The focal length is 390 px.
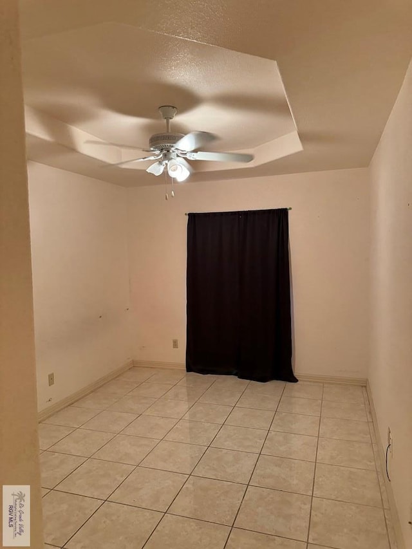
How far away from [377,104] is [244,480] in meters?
2.46

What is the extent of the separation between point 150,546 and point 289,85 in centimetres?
244

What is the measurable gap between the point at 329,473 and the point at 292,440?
18.7 inches

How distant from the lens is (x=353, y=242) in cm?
417

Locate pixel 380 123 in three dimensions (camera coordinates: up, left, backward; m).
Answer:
(1.00, -1.16, -2.57)

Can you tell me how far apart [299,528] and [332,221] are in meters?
3.01

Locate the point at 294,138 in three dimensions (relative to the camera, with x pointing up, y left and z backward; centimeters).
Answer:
(119, -77, -340)

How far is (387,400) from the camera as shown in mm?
2516

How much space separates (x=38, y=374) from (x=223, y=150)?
2770 millimetres

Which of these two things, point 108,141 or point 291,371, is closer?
point 108,141

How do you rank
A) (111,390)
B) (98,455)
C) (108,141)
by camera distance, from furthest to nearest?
(111,390)
(108,141)
(98,455)

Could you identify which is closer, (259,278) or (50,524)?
(50,524)

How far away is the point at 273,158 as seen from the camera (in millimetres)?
3670

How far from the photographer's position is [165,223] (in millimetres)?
4879

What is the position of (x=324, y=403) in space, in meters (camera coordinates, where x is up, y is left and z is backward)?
(-1.25, -1.15, -3.76)

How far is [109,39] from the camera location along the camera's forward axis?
1.82 m

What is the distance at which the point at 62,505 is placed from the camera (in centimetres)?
234

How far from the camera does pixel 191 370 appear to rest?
4816 mm

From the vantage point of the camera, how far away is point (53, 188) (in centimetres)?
370

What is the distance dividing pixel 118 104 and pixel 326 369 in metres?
3.41

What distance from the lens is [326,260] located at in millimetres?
4281

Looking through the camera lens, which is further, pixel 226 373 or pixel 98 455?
pixel 226 373

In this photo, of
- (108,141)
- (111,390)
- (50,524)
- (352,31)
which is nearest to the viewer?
(352,31)
